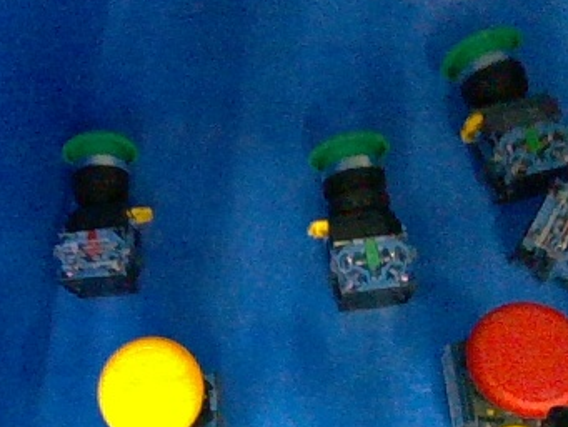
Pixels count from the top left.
If I drew a straight line from the surface at (57,421) to the yellow button located at (154,391), how long would it be, in inches? Round it. ~4 inches.
If I drew a straight line from the surface at (267,170) to the surface at (187,419), how long would it be, in inches? Round it. ~6 inches.
If I drew a straight line from the surface at (209,344) to the surface at (322,341), how long would it be, in inches? Round it. ~2 inches.
If I drew a straight line from the surface at (92,64) to the surface at (475,79), how long would it be, in inches? Round it. ~8 inches.
From the camera, how far is the yellow button located at (154,391), in inches? Round it. ~9 inches.
Camera-to-surface at (57,421) range, in inches? Round it. ~11 inches.
The surface at (209,344) or the surface at (187,419): which one is nearer the camera? The surface at (187,419).
Can you tell how far the surface at (267,170) is from the camera, in inches? Round it. ~13 inches.
